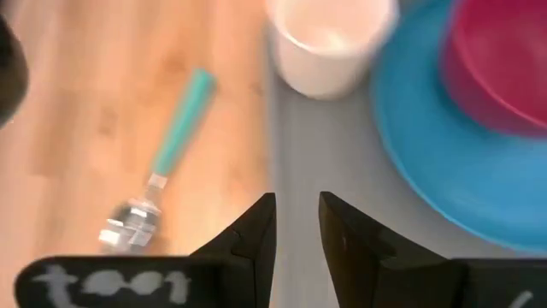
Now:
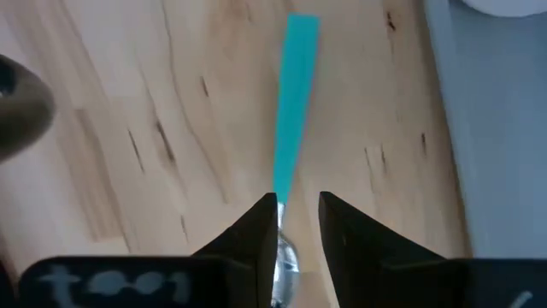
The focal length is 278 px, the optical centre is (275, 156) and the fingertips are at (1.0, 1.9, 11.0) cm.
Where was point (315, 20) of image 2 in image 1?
[213, 79]
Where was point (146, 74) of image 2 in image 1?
[122, 84]
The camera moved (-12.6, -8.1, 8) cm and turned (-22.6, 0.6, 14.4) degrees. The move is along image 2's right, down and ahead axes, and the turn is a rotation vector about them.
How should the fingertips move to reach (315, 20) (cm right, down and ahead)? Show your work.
In image 1: (213, 79)
Lens distortion: small
Without the rotation = (213, 79) rotated by (22.6, -0.6, -14.4) degrees = (160, -36)
Parallax in x = 160 − 315 = -155 px
Pixels from centre = 160 − 275 = -115 px
Depth = (focal length × move right − pixels from centre × move ahead) ÷ parallax = (278 × (-12.6) − (-115) × 8) ÷ (-155) = (-3502.8 − (-920)) ÷ (-155) = -2582.8 ÷ (-155) = 16.7 cm
Right of the camera = (x − centre x) × depth ÷ focal length = (315 − 275) × 16.7 ÷ 278 = 2.4 cm
Down from the camera = (y − centre y) × depth ÷ focal length = (20 − 156) × 16.7 ÷ 278 = -8.2 cm
From the fingertips = (right, down, depth) − fingertips = (2.4, -8.2, 16.7) − (1.0, 1.9, 11.0) = (1.4, -10.1, 5.7) cm
Would the fingertips close on that exact spot? no
